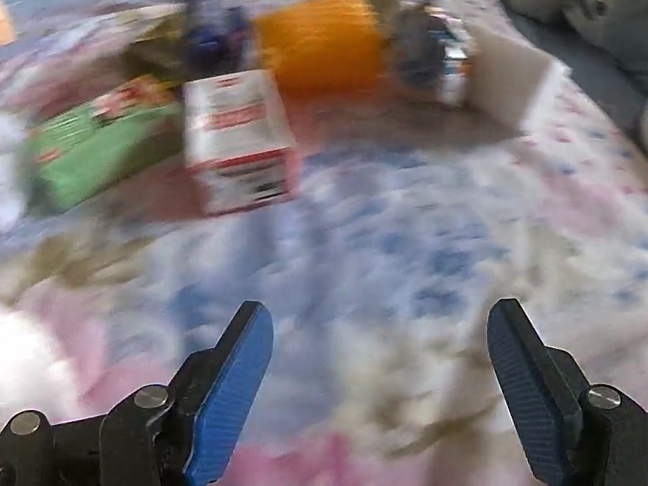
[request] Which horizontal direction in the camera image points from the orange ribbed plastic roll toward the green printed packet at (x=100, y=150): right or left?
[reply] left
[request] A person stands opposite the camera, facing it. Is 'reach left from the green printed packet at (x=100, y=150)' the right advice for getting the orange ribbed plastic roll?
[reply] yes
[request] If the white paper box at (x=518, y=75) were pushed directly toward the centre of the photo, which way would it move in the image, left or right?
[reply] left
